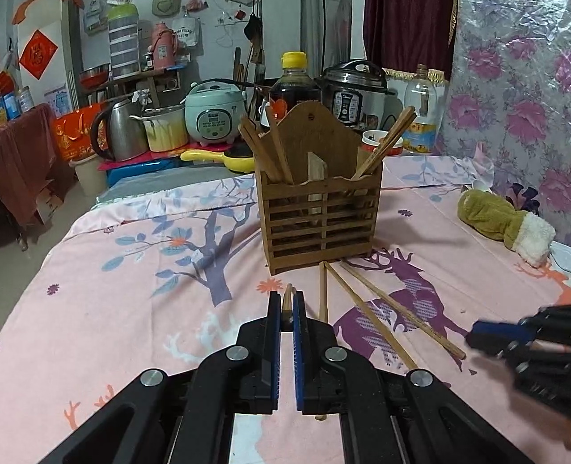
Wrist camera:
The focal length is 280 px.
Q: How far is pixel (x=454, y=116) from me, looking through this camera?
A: 64.3 cm, roughly.
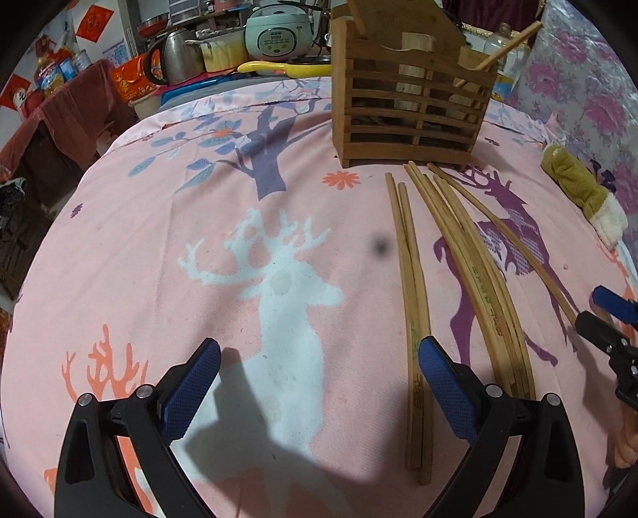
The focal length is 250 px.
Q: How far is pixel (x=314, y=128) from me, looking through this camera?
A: 24.7 cm, roughly.
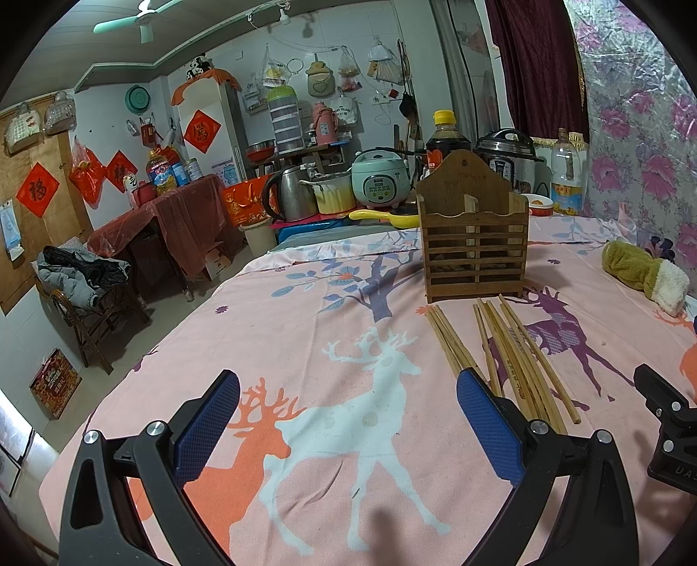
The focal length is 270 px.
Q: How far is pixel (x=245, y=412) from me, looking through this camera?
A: 22.1 cm, roughly.
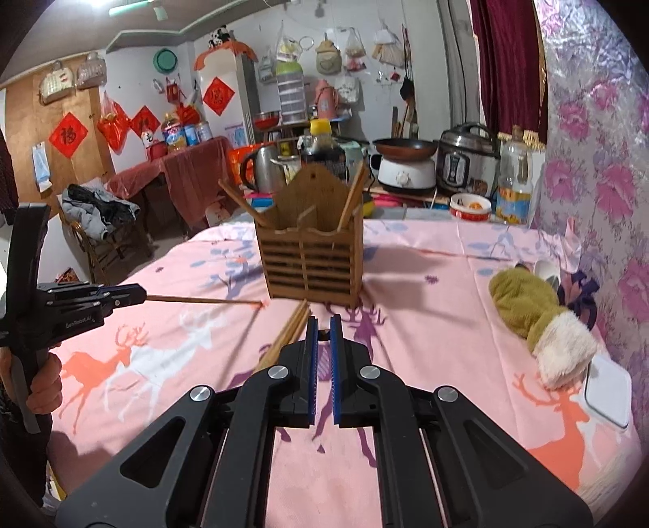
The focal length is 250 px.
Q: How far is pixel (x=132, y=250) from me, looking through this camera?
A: 184.2 cm, roughly.
